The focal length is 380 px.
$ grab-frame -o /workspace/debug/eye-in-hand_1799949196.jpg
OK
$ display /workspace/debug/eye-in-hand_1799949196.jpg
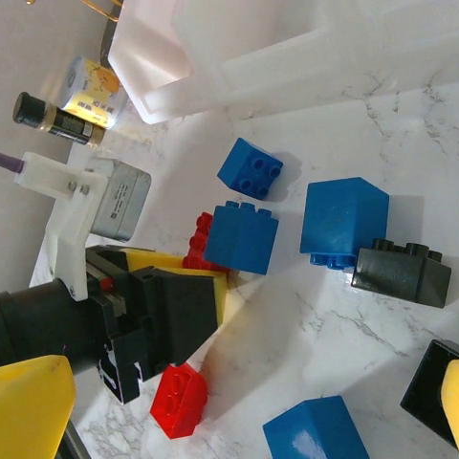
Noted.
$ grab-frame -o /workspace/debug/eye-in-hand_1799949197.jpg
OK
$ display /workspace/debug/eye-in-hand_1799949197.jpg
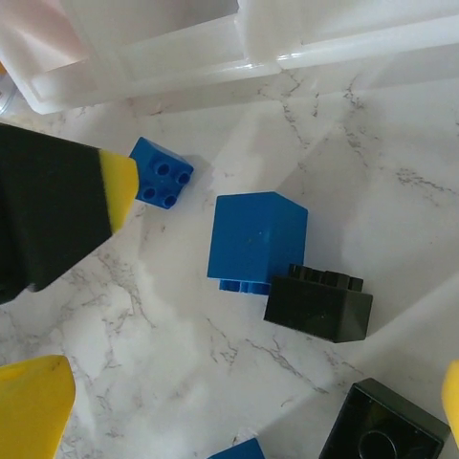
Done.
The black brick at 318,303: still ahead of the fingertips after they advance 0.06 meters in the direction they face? no
